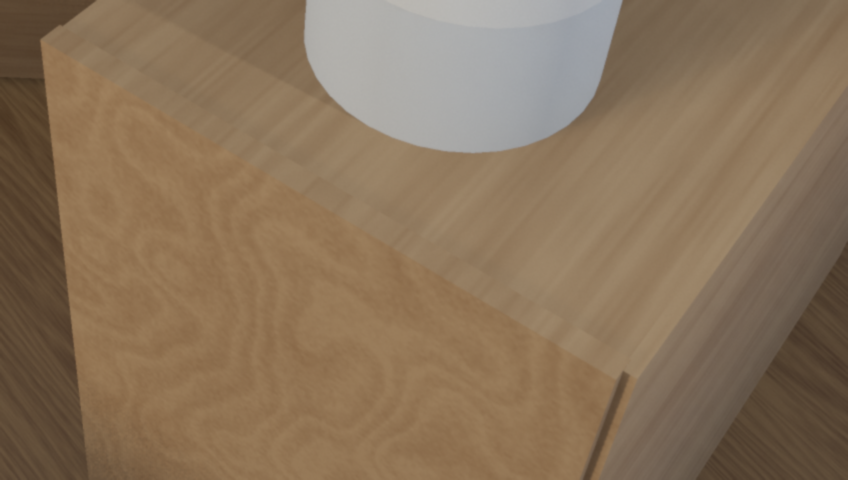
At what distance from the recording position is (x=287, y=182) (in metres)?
0.35

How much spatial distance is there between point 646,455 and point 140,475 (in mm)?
172

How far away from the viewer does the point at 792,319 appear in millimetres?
702

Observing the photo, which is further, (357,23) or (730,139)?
(730,139)

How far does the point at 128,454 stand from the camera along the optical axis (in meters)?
0.50

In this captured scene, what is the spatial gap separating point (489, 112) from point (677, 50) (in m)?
0.07

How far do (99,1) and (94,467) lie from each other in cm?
19.6

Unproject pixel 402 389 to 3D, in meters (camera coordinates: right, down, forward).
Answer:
(-0.005, 0.037, 0.376)

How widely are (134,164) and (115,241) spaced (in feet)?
0.12

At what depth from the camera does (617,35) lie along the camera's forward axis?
0.40 meters

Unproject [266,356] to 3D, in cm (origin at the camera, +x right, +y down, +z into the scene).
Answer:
(-4.2, 3.1, 40.4)

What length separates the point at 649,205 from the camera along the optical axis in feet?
1.18

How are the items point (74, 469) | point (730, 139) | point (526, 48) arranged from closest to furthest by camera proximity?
point (526, 48) < point (730, 139) < point (74, 469)

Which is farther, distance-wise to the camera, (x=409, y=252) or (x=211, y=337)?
(x=211, y=337)

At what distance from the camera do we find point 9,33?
0.76 metres

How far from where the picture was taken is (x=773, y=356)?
720 mm

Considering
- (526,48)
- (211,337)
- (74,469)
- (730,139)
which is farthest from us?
(74,469)

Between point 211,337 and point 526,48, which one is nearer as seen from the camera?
point 526,48

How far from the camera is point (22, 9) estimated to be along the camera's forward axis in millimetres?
751

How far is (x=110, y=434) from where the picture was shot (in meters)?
0.49

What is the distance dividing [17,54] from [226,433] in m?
0.39

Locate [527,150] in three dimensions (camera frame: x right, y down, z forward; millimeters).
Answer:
(25, -21, 366)

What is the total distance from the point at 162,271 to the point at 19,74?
41.3 cm
